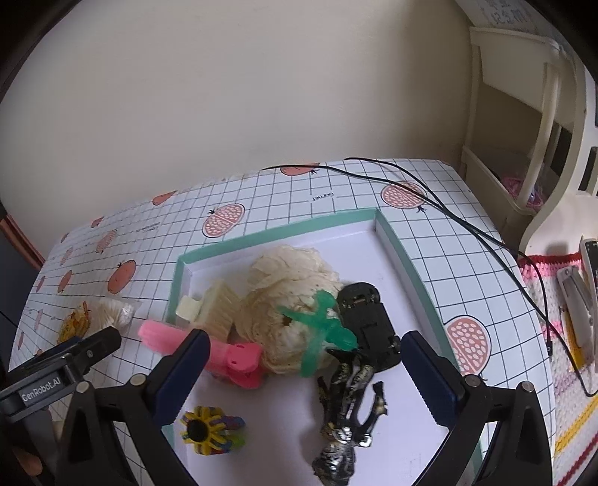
<question>what is the distance from camera to pixel (329, 79) minus the distance to pixel (174, 273)
A rough figure will do. Don't use digits.</question>
<answer>Eight centimetres.</answer>
<question>The green tray at (407, 258) is how far from the camera? A rough figure will do. Don't use digits.</question>
<answer>Nineteen centimetres.</answer>
<question>Which is closer to where the photo was taken from, pixel (418, 217) or pixel (317, 365)?</question>
<answer>Pixel (317, 365).</answer>
<question>Is pixel (226, 399) less than 30 centimetres from the camera?</question>
<answer>Yes.</answer>
<question>Tell me how far into the scene pixel (340, 367) sits, measured from the camera. A rough figure will do. Don't use digits.</question>
<answer>Fifteen centimetres.</answer>
